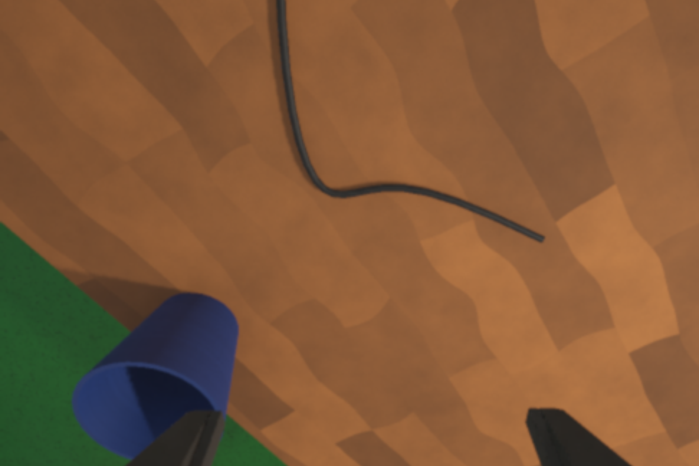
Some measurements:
Operator: How far does the cup at <153, 396> sit from the gripper fingertips? Roughly is fine.
Robot: 0.28 m.
Operator: Does reaching the spot at <668, 229> mean moving the hand left or right?
Robot: Right.
Operator: I need to center on the spot at <574, 170>. Shift left or right?
Robot: Right.
